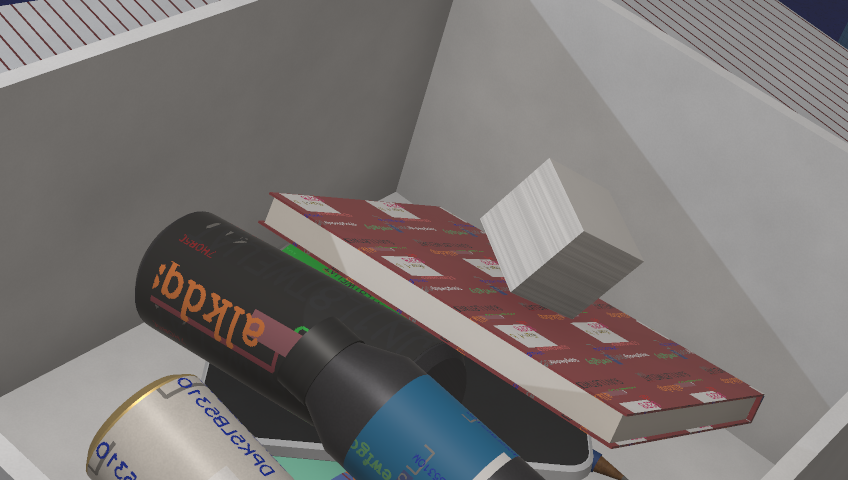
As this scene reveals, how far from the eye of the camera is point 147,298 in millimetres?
586

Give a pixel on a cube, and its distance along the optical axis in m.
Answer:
[560,240], 0.556 m

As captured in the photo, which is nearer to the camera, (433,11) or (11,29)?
(433,11)

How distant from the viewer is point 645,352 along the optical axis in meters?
0.588

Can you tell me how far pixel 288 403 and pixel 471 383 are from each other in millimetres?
87

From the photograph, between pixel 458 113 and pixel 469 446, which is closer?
pixel 469 446

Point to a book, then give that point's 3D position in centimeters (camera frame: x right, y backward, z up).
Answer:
(512,331), at (3.2, -54.1, -3.4)

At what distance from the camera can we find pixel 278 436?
22.32 inches

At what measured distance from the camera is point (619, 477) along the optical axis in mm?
685

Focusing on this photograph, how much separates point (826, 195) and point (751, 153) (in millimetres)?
39

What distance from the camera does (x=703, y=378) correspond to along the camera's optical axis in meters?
0.585

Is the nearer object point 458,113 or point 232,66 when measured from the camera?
point 232,66

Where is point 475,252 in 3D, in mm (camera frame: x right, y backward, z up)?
(22, -635, -5)

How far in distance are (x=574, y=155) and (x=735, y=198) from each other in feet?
0.292

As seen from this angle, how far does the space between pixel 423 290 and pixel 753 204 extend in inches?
8.06

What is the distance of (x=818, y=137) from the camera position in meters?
0.649

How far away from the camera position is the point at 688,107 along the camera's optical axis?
2.248 feet

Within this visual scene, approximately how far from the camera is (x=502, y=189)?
0.775 meters

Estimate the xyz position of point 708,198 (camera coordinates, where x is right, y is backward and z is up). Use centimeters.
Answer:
(13.4, -69.6, 2.0)
